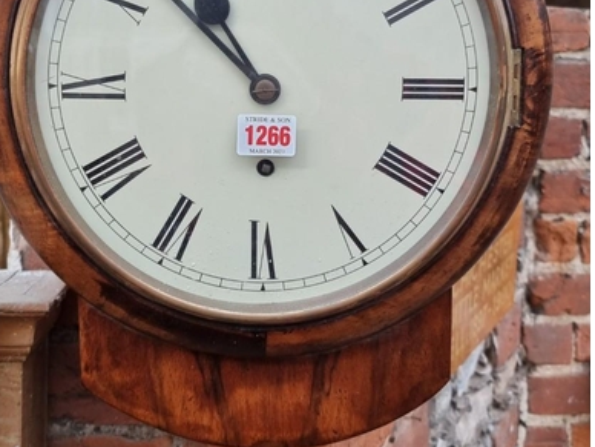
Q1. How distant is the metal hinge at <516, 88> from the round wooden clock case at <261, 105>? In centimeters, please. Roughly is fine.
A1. 16

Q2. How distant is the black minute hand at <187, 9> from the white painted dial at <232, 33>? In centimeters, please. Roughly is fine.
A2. 3

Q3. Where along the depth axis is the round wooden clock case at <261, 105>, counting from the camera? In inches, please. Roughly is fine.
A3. 30

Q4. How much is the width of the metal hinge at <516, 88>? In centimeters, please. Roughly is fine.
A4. 1

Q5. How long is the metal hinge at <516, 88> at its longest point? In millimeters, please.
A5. 50

